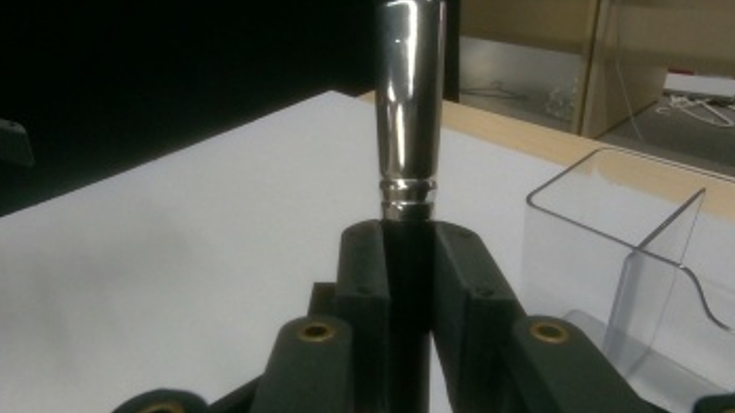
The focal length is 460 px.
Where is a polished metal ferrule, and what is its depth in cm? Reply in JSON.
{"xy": [409, 15], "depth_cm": 8.2}
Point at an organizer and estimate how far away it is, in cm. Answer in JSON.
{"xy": [706, 312], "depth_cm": 13.7}
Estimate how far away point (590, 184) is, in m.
0.202
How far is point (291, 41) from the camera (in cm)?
90.5
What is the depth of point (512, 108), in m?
2.156
